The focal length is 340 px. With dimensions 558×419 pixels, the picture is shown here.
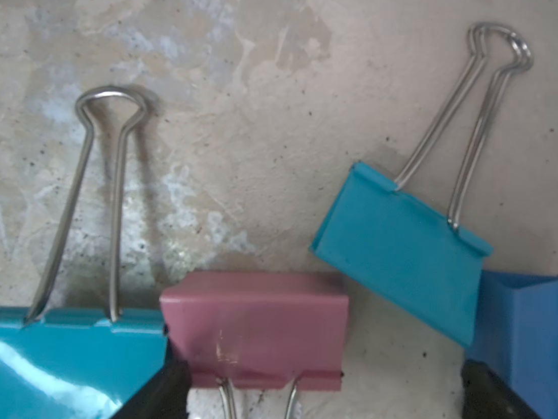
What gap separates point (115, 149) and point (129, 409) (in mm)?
75

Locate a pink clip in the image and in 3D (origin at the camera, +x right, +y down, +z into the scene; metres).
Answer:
[256,326], at (-0.006, 0.031, 0.101)

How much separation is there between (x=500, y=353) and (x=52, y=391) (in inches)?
5.02

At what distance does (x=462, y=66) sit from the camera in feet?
0.367

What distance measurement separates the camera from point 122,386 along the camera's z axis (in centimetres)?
10.4

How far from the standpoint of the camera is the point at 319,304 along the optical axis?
0.097 metres

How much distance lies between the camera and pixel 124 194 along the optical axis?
0.404ft

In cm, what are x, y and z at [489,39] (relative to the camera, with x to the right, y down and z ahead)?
(7.6, -5.7, 11.1)

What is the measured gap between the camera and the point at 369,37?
0.373 feet

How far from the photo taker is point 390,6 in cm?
11.2

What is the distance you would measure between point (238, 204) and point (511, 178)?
98mm

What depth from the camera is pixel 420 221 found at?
4.11 inches

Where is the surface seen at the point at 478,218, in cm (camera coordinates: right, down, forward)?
(7.2, 0.3, 11.4)

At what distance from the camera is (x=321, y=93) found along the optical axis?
11.6cm

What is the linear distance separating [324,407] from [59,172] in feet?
0.383
